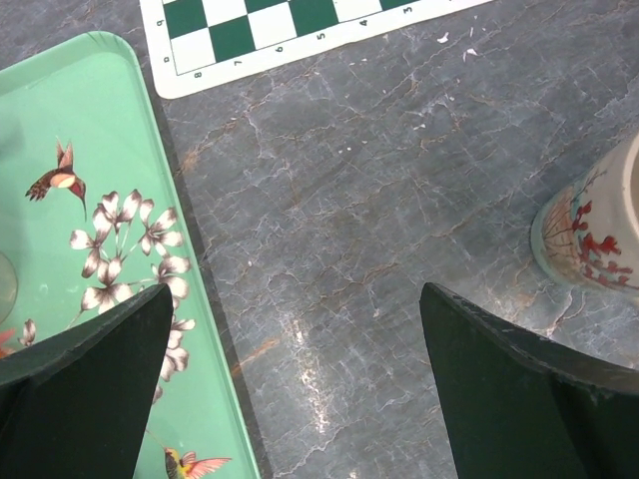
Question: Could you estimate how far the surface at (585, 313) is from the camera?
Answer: I'd say 31.3 centimetres.

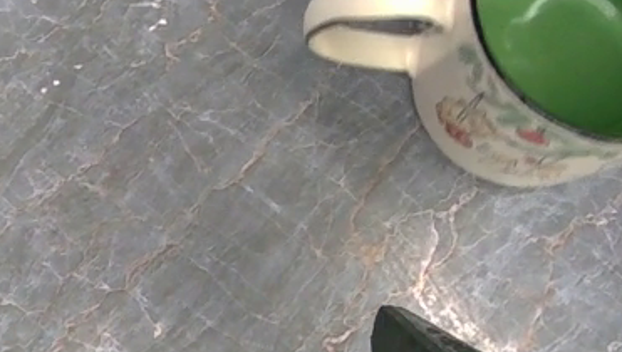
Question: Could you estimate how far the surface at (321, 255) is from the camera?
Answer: I'd say 34.8 centimetres.

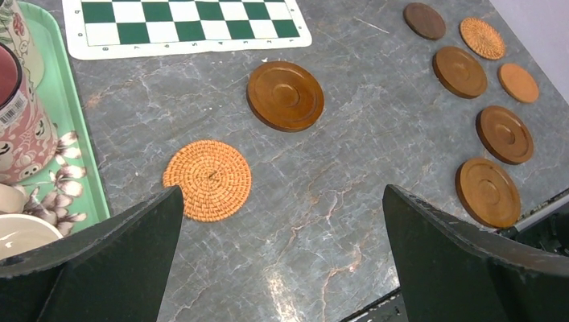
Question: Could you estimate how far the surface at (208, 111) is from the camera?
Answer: I'd say 44.1 centimetres.

